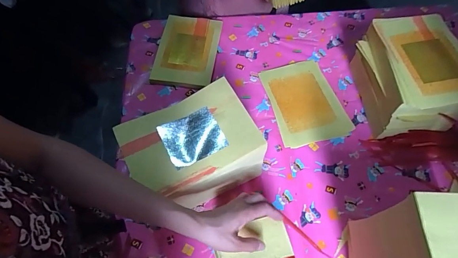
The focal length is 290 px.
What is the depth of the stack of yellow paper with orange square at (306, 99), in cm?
73.7
